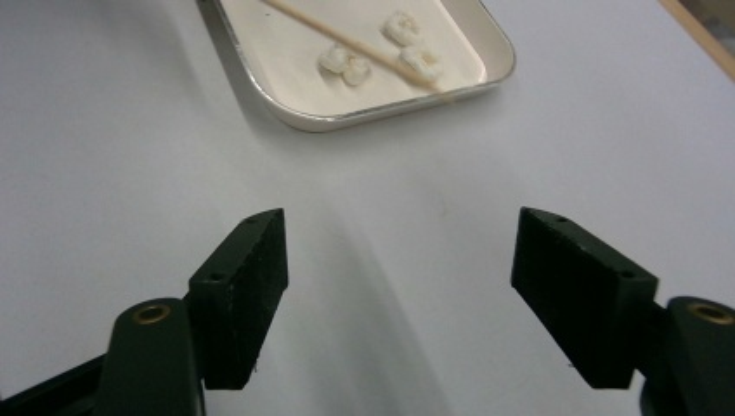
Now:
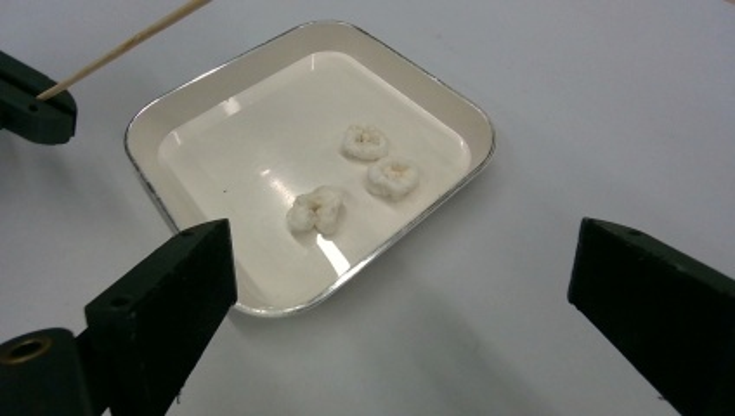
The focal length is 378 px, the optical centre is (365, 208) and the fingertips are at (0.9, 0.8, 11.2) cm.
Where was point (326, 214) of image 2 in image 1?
[359, 64]
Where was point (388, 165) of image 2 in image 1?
[421, 53]
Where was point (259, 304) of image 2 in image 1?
[274, 99]
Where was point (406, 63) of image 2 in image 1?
out of view
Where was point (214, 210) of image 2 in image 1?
[251, 27]
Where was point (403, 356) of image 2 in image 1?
[384, 195]
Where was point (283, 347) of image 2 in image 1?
[285, 152]
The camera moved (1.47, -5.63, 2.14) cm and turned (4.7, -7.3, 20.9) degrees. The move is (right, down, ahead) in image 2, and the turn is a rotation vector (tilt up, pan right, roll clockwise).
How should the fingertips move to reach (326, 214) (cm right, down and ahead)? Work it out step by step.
In image 1: (359, 64)
Lens distortion: small
Without the rotation = (359, 64) rotated by (-4.7, 7.3, -20.9) degrees = (362, 101)
Parallax in y = 101 - 214 = -113 px
Pixels from centre = 101 - 208 = -107 px
Depth = (focal length * move down - pixels from centre * move ahead) / parallax = (378 * (-5.63) - (-107) * 2.14) / (-113) = (-2128.14 - (-228.98)) / (-113) = -1899.16 / (-113) = 16.8 cm
Right of the camera = (x - centre x) * depth / focal length = (326 - 365) * 16.8 / 378 = -1.7 cm
Down from the camera = (y - centre y) * depth / focal length = (214 - 208) * 16.8 / 378 = 0.3 cm
Offset = (right, down, depth) - fingertips = (-1.7, 0.3, 16.8) - (0.9, 0.8, 11.2) = (-2.6, -0.5, 5.6) cm
If I closed now, would that point be between the fingertips? no
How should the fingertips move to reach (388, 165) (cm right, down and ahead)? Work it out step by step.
In image 1: (421, 53)
Lens distortion: small
Without the rotation = (421, 53) rotated by (-4.7, 7.3, -20.9) degrees = (414, 67)
Parallax in y = 67 - 165 = -98 px
Pixels from centre = 67 - 208 = -141 px
Depth = (focal length * move down - pixels from centre * move ahead) / parallax = (378 * (-5.63) - (-141) * 2.14) / (-98) = (-2128.14 - (-301.74)) / (-98) = -1826.4 / (-98) = 18.6 cm
Right of the camera = (x - centre x) * depth / focal length = (388 - 365) * 18.6 / 378 = 1.1 cm
Down from the camera = (y - centre y) * depth / focal length = (165 - 208) * 18.6 / 378 = -2.1 cm
Offset = (right, down, depth) - fingertips = (1.1, -2.1, 18.6) - (0.9, 0.8, 11.2) = (0.2, -2.9, 7.4) cm
If I closed now, would that point be between the fingertips? no
